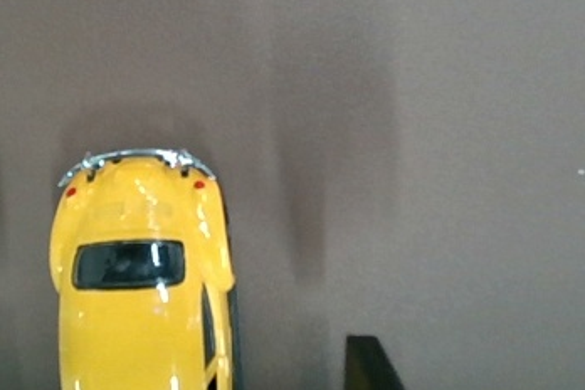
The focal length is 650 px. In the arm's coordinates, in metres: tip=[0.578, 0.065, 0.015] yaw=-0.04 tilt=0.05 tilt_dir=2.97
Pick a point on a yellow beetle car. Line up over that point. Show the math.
Yellow beetle car: pixel (142, 274)
Spot straight below the gripper: (172, 353)
Gap right in the picture: about -0.005 m
Gap up in the picture: about 0.025 m
Picture right, in the arm's axes = (cos(yaw), sin(yaw)) = (cos(-0.04), sin(-0.04)) = (0.999, -0.040)
Picture up, in the arm's axes = (-sin(yaw), cos(yaw)) = (0.040, 0.999)
Move = gap right * picture right + gap up * picture up = -0.005 * (0.999, -0.040) + 0.025 * (0.040, 0.999) = (-0.004, 0.025) m
Target = tip + move = (0.578, 0.065) + (-0.004, 0.025) = (0.574, 0.090) m
Distance to move = sqrt((-0.004)^2 + 0.025^2) = 0.025 m
Lined up to begin with (within 0.02 m)? 0.025 >= 0.02, so no
